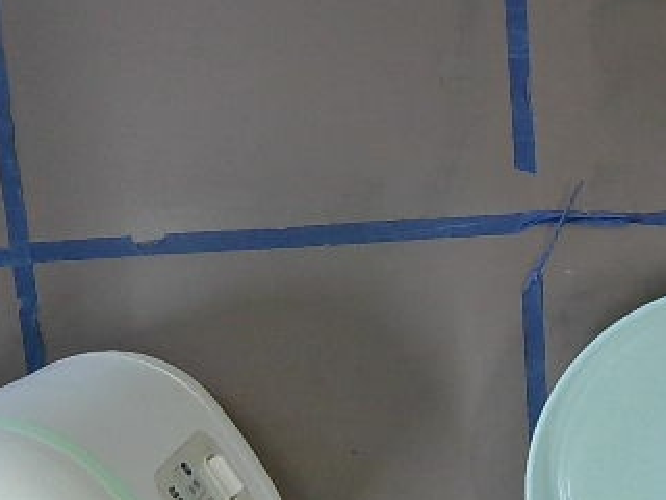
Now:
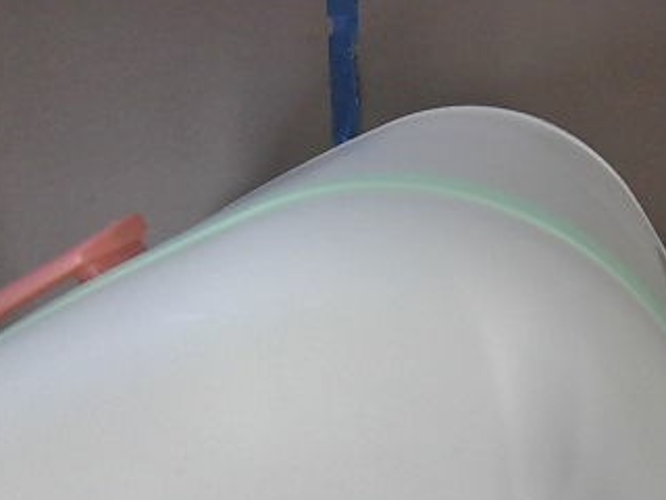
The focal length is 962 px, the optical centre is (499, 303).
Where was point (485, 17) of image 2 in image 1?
[119, 291]
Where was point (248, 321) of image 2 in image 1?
out of view
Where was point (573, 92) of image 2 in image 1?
[182, 333]
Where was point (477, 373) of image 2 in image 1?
out of view
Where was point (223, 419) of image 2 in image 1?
out of view
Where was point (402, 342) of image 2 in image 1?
out of view
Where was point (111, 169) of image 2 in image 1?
out of view
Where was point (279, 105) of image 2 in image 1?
out of view
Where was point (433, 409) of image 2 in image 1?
out of view
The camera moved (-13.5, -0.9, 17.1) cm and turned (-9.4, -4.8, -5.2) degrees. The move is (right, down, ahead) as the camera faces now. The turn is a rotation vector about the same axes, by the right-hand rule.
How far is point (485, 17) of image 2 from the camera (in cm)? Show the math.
In image 1: (119, 291)
Lens distortion: small
With the camera's turn undone = (119, 291) rotated by (9.4, 4.8, 5.2) degrees = (213, 103)
Shift in x = 213 − 485 = -272 px
Pixels from centre = 213 − 499 = -286 px
Depth = (focal length × move right − pixels from centre × move ahead) ÷ shift = (962 × (-13.5) − (-286) × 17.1) ÷ (-272) = (-12987 − (-4890.6)) ÷ (-272) = -8096.4 ÷ (-272) = 29.8 cm
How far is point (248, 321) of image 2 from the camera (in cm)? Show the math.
In image 1: out of view, so can't triangulate
Depth ≈ 14.8 cm
